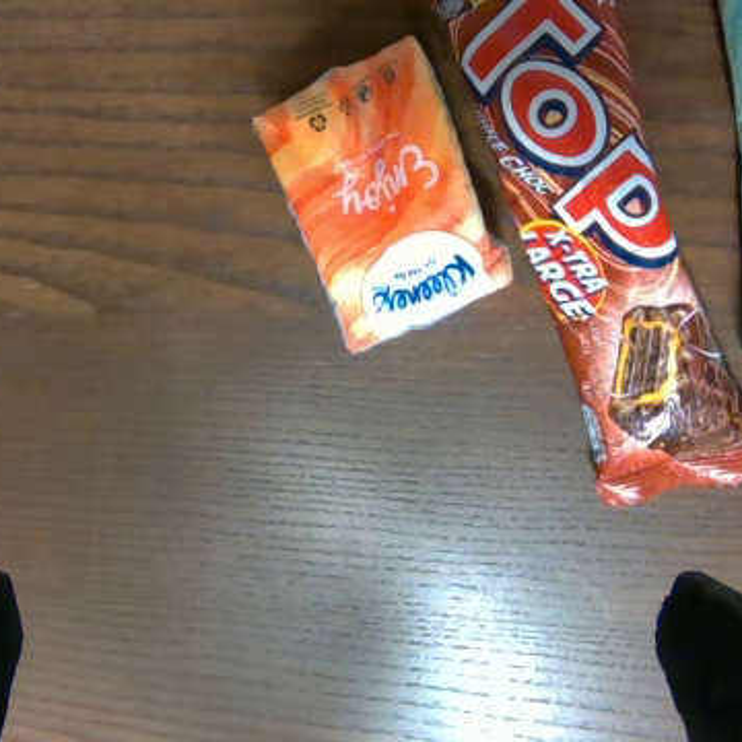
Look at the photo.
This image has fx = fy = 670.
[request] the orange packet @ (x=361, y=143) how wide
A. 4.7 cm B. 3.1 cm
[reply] A. 4.7 cm
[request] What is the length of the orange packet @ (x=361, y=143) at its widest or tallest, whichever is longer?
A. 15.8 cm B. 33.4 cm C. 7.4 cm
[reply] C. 7.4 cm
